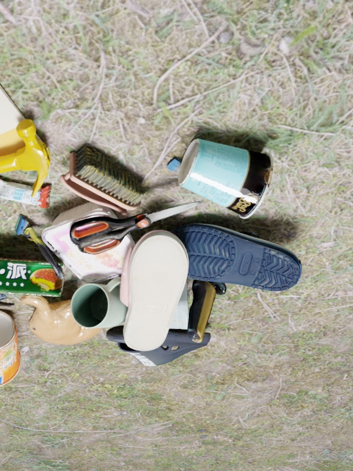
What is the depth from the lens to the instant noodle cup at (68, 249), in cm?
109.0
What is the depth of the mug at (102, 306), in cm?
114.5
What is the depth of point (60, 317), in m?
1.180
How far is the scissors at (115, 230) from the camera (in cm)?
99.0
